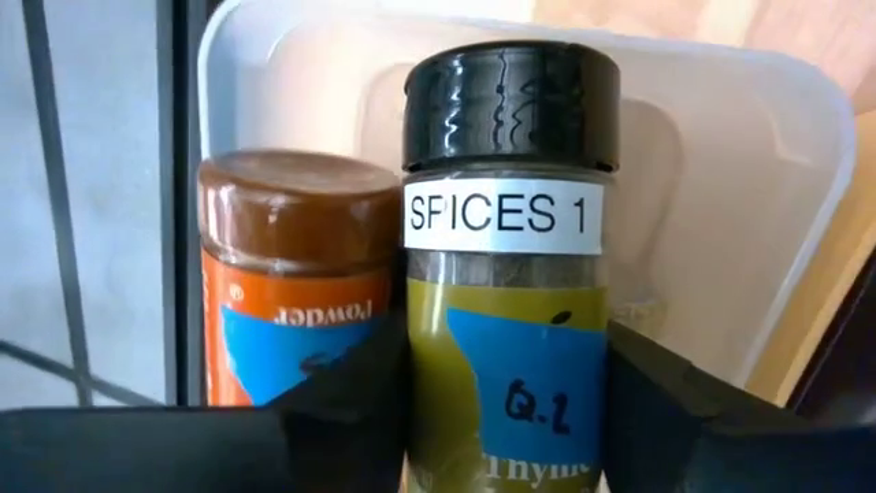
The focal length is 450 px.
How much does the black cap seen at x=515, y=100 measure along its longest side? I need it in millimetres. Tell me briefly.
About 39 mm, I think.
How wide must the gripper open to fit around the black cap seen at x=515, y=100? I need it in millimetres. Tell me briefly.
Maybe 20 mm.
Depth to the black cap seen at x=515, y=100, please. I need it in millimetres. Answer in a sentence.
It's about 74 mm away.
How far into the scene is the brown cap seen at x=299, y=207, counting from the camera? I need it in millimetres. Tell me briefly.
Somewhere near 83 mm.
